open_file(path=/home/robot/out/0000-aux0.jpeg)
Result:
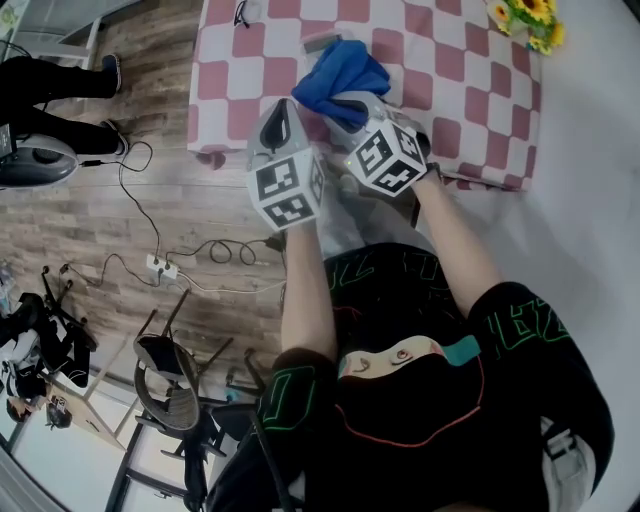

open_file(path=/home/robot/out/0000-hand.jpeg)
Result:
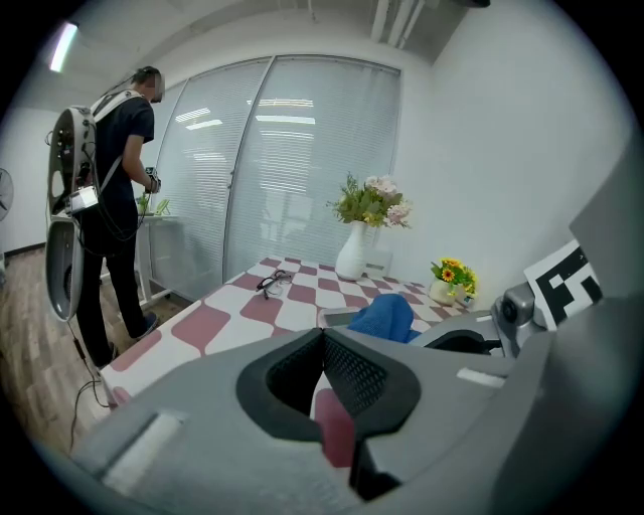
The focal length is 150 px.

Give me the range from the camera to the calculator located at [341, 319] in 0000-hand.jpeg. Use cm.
23.7 centimeters.

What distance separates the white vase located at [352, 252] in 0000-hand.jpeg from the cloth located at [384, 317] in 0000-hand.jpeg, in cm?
35.7 centimeters.

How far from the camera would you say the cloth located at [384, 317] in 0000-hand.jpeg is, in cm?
14.5 centimeters.

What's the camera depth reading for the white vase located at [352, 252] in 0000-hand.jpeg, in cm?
49.2 centimeters.

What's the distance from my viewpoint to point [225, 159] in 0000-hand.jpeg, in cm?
89.8 centimeters.

